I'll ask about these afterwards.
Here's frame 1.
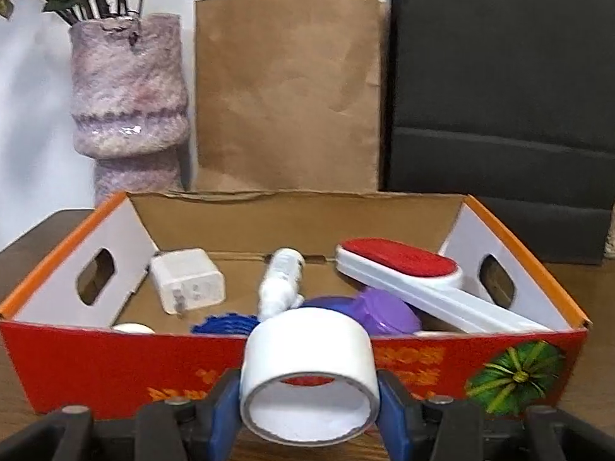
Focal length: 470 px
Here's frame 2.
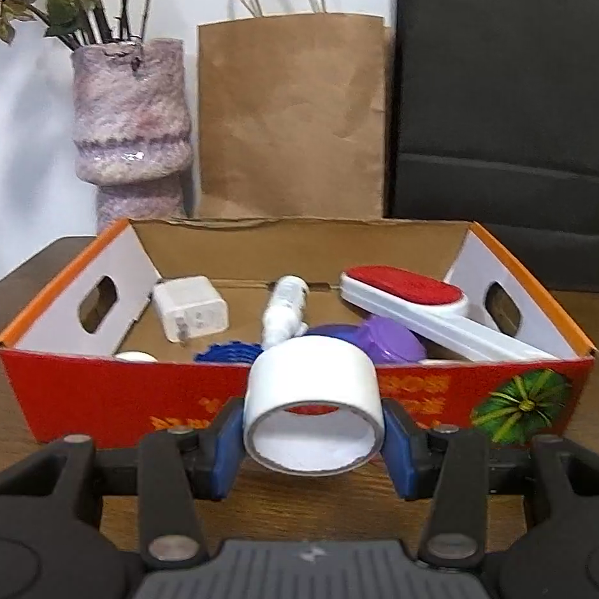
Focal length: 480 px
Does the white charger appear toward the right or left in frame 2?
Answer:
left
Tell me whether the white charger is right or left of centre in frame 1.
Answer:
left
